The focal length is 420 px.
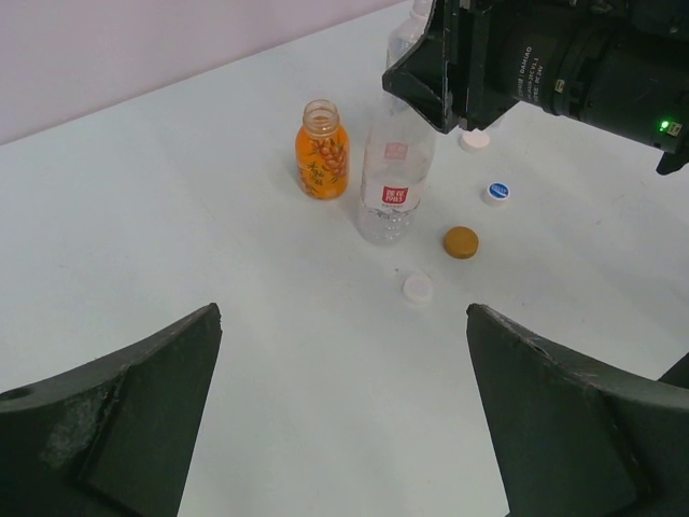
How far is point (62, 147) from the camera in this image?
0.575 m

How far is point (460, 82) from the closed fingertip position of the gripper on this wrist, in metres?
0.192

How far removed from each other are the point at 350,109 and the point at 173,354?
0.572m

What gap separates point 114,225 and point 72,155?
147 millimetres

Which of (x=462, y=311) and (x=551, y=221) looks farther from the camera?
(x=551, y=221)

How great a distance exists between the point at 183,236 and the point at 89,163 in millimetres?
191

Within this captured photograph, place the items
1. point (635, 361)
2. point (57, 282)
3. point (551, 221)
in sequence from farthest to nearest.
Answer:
point (551, 221), point (57, 282), point (635, 361)

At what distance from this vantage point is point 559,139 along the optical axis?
596mm

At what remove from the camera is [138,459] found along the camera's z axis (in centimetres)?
9.1

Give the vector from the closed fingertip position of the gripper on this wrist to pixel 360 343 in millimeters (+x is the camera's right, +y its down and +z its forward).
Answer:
(14, 67, 290)

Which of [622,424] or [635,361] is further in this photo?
[635,361]

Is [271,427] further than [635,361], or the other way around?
[635,361]

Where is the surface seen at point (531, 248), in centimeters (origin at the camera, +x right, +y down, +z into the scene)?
(21.9, -1.6, 50.1)

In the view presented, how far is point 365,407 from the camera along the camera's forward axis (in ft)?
1.332

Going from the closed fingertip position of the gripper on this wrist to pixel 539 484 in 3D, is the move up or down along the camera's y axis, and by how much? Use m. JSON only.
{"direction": "down", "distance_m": 0.032}

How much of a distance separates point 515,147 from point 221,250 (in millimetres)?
420

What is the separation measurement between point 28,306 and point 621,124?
0.559 metres

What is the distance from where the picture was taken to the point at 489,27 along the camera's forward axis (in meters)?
0.226

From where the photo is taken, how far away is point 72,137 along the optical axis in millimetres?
585

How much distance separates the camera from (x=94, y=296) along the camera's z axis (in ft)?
1.514

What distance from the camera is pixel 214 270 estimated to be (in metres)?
0.480

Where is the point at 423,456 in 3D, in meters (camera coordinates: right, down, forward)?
(0.069, 0.179, 0.385)

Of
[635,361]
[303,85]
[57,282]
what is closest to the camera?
[635,361]

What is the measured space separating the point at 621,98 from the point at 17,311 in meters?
0.567

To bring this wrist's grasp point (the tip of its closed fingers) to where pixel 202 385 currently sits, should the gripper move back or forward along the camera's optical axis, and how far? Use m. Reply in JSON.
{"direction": "back", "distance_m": 0.019}

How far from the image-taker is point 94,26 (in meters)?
0.539

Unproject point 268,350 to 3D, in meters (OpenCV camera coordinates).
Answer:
(-0.082, 0.091, 0.433)
